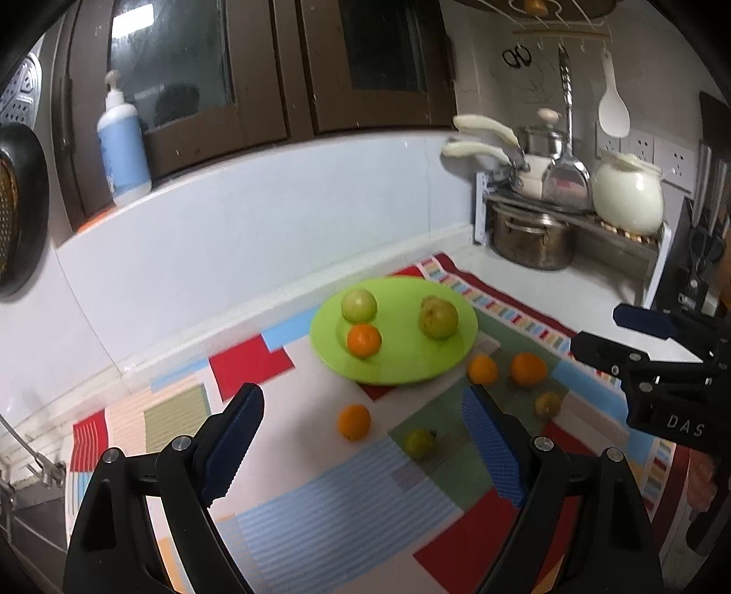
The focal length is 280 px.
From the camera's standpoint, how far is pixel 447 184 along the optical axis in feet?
1.622

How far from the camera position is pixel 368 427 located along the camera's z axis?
0.246 metres

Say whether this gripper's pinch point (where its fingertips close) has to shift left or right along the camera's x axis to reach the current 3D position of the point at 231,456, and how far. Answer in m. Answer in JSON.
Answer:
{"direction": "left", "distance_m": 0.042}

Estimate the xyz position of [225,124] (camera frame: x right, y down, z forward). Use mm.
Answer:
(-196, -264, 302)

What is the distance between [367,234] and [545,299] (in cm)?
31.7

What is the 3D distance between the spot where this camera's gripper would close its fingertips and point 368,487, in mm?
142

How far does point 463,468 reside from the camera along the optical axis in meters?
0.209

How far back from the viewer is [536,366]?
0.825 feet

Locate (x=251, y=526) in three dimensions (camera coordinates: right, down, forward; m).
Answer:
(-0.097, 0.190, 0.177)

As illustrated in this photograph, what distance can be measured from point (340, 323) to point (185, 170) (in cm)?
31.8

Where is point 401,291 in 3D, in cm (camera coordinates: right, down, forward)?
(6.1, -2.9, 43.5)

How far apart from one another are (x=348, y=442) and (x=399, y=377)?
8.8 cm

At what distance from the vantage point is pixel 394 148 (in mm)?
398

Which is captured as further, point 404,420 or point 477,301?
point 477,301

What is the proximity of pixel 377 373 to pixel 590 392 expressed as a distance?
259 millimetres

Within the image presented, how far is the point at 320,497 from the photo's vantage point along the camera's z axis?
7.97 inches

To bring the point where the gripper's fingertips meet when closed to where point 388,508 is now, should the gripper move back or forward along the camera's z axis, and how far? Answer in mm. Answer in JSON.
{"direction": "forward", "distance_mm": 59}

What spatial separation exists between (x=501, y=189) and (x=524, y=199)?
6.8cm

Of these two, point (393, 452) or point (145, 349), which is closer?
point (393, 452)

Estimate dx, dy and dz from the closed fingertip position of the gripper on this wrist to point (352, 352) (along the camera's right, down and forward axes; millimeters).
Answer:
(-11, 15, 194)

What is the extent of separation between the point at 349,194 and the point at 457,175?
0.834 ft

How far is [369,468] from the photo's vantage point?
0.734 ft

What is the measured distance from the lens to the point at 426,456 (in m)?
0.225

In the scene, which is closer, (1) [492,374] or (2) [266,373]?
(1) [492,374]

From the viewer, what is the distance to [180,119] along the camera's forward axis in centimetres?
26.1
